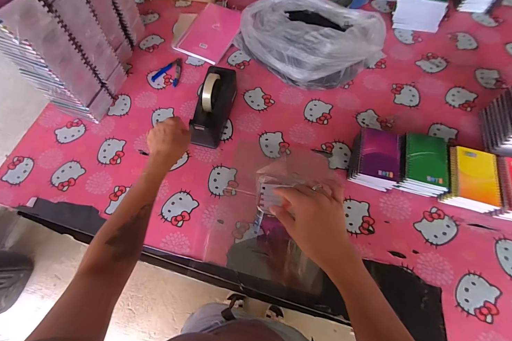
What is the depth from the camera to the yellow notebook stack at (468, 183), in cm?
57.7
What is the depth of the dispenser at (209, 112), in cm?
66.5
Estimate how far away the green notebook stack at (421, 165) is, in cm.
59.6
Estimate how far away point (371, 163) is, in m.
0.578
